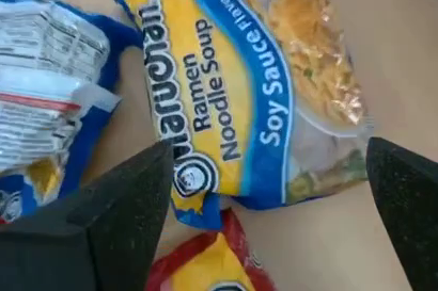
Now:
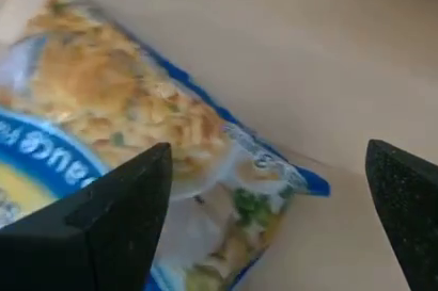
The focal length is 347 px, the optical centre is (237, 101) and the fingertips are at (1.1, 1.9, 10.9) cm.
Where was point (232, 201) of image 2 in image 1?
[348, 154]
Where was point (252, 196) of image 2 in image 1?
[359, 159]
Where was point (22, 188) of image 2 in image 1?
[232, 59]
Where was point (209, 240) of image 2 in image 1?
[323, 164]
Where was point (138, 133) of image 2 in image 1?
[321, 78]
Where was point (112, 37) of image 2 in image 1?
[328, 15]
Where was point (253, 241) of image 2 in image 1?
[344, 182]
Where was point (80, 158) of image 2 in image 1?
[279, 66]
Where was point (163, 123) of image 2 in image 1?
[337, 82]
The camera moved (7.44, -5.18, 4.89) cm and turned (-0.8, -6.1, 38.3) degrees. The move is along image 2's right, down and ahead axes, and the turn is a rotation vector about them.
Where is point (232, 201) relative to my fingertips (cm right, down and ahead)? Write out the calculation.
Match in image 1: (348, 154)
Lens distortion: small
Without the rotation = (348, 154) rotated by (0.8, 6.1, -38.3) degrees = (396, 56)
Parallax in x = 396 - 232 = 164 px
Pixels from centre = 396 - 237 = 159 px
Depth = (focal length · move right - pixels from centre · move ahead) / parallax = (347 · 7.44 - 159 · 4.89) / 164 = (2581.68 - 777.51) / 164 = 1804.17 / 164 = 11.0 cm
Right of the camera = (x - centre x) · depth / focal length = (232 - 237) · 11.0 / 347 = -0.2 cm
Down from the camera = (y - centre y) · depth / focal length = (201 - 101) · 11.0 / 347 = 3.2 cm
Offset = (right, down, depth) - fingertips = (-0.2, 3.2, 11.0) - (1.1, 1.9, 10.9) = (-1.3, 1.3, 0.1) cm
Between the fingers? maybe
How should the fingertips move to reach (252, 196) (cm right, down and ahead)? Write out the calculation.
Match in image 1: (359, 159)
Lens distortion: small
Without the rotation = (359, 159) rotated by (0.8, 6.1, -38.3) degrees = (408, 53)
Parallax in x = 408 - 252 = 156 px
Pixels from centre = 408 - 237 = 171 px
Depth = (focal length · move right - pixels from centre · move ahead) / parallax = (347 · 7.44 - 171 · 4.89) / 156 = (2581.68 - 836.19) / 156 = 1745.49 / 156 = 11.2 cm
Right of the camera = (x - centre x) · depth / focal length = (252 - 237) · 11.2 / 347 = 0.5 cm
Down from the camera = (y - centre y) · depth / focal length = (196 - 101) · 11.2 / 347 = 3.1 cm
Offset = (right, down, depth) - fingertips = (0.5, 3.1, 11.2) - (1.1, 1.9, 10.9) = (-0.6, 1.2, 0.3) cm
Between the fingers? maybe
